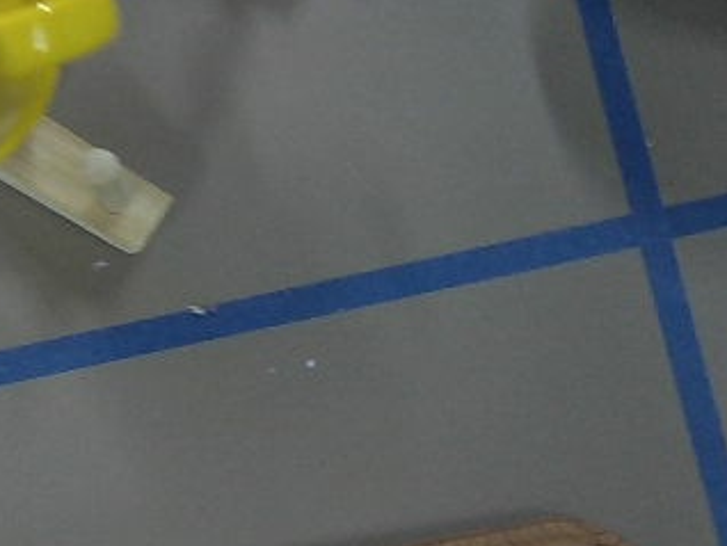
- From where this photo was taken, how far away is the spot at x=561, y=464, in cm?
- 31.1 cm.
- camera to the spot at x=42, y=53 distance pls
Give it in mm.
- 204 mm.
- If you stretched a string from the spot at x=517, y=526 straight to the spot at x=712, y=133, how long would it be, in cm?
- 13.1 cm.
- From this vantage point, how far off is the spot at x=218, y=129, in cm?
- 30.8 cm.
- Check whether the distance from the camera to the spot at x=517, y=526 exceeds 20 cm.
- Yes.
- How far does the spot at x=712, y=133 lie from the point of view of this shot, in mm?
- 329 mm.
